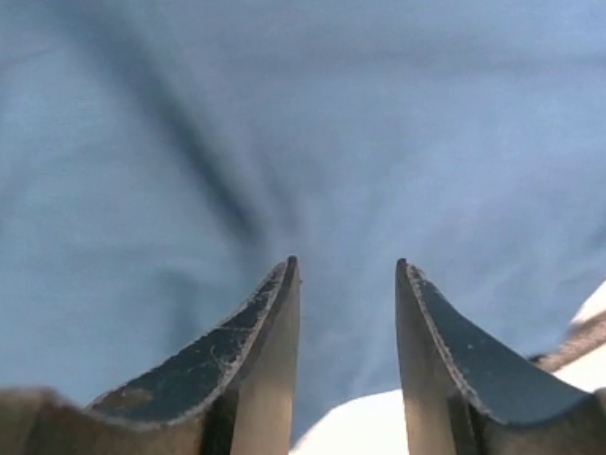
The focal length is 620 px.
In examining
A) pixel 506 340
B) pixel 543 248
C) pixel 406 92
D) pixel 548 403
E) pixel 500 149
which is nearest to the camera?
pixel 548 403

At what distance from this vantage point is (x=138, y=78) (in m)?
0.160

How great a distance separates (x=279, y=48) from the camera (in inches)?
6.74

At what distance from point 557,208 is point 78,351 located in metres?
0.197

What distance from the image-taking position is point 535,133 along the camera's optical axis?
232 mm

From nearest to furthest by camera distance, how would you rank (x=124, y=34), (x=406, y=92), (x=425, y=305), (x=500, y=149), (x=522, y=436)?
1. (x=522, y=436)
2. (x=425, y=305)
3. (x=124, y=34)
4. (x=406, y=92)
5. (x=500, y=149)

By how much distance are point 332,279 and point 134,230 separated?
0.077m

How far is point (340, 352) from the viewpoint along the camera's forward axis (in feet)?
0.832

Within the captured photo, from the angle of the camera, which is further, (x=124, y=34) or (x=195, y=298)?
(x=195, y=298)

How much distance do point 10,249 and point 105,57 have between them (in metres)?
0.059

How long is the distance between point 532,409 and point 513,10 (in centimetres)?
16.3

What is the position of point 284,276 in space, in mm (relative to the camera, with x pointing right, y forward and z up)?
(-4, 135, -10)

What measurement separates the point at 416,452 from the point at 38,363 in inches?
5.47

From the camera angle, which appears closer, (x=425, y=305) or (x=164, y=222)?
(x=425, y=305)

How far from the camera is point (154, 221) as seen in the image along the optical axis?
186mm

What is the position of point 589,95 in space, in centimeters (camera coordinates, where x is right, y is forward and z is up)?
(11.3, 23.3, 5.2)

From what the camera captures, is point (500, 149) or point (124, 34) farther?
point (500, 149)

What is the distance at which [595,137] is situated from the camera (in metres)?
0.248

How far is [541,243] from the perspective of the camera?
0.891 ft

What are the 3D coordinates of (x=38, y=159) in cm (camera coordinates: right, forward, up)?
(-6.7, 16.2, 1.7)

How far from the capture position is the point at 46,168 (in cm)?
16.4

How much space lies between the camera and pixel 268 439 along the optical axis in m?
0.094

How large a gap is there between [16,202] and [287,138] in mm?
76
